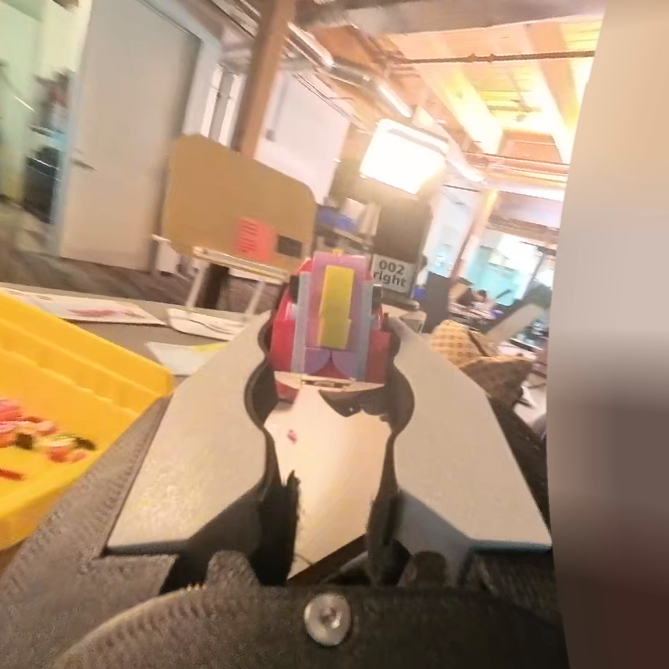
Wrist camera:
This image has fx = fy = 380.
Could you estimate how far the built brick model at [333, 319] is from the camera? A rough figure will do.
108 millimeters
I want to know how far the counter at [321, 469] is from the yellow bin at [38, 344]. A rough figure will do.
327 millimeters
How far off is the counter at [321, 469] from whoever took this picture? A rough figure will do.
468 millimeters
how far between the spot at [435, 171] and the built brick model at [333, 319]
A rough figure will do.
1273 millimeters
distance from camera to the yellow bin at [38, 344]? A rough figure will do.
369 millimeters
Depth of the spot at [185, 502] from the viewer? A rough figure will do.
67 millimeters
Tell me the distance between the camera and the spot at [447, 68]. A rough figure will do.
4481 millimeters
